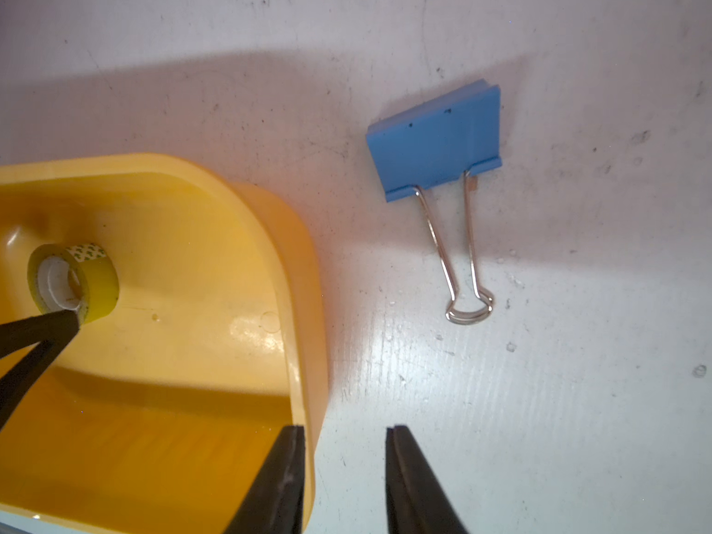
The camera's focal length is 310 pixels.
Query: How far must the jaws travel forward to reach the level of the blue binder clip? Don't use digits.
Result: seven centimetres
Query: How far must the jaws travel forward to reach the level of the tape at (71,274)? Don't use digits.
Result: eleven centimetres
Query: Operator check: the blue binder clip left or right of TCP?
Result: right
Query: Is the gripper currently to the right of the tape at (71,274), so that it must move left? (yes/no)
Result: yes
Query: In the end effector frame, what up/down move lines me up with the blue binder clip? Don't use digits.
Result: up by seven centimetres
